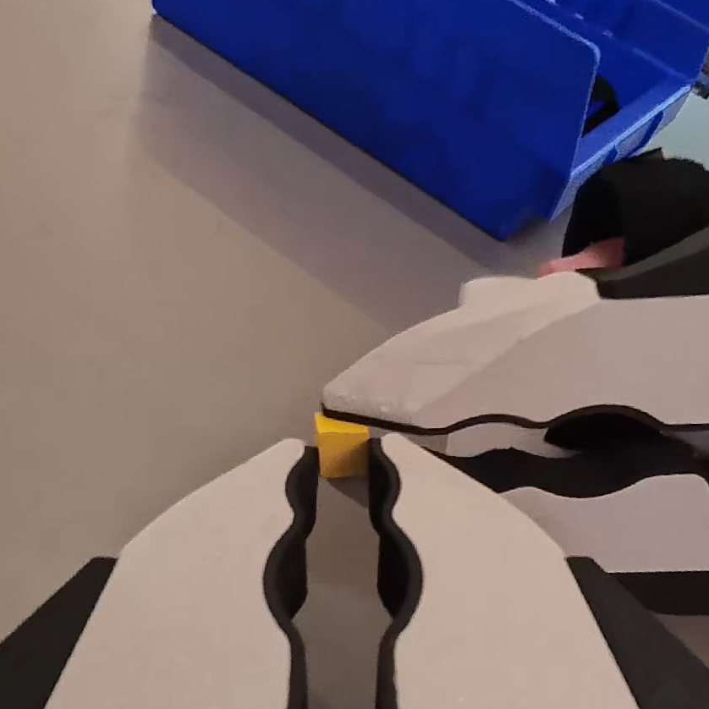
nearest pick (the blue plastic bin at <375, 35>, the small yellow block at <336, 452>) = small yellow block
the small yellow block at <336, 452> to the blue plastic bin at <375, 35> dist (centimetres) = 29.4
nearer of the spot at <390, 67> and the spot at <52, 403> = spot at <52, 403>
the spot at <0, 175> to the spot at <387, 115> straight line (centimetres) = 19.4
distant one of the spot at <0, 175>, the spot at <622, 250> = spot at <0, 175>
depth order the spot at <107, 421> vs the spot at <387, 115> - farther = spot at <387, 115>
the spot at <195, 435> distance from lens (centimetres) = 24.8
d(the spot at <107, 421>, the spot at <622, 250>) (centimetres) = 17.4
